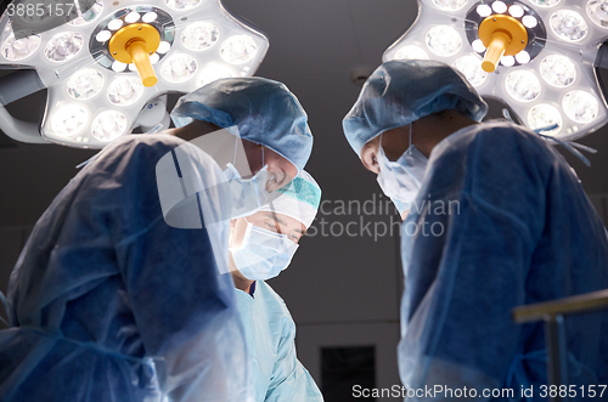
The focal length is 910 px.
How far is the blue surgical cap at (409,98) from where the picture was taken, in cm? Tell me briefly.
It's 172 cm away.

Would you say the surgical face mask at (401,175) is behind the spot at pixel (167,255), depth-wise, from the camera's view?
Yes

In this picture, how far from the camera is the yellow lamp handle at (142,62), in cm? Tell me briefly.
The yellow lamp handle at (142,62) sits about 183 cm away.

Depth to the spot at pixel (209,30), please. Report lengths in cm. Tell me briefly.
About 192 cm from the camera.

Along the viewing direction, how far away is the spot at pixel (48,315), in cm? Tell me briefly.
The depth is 149 cm.

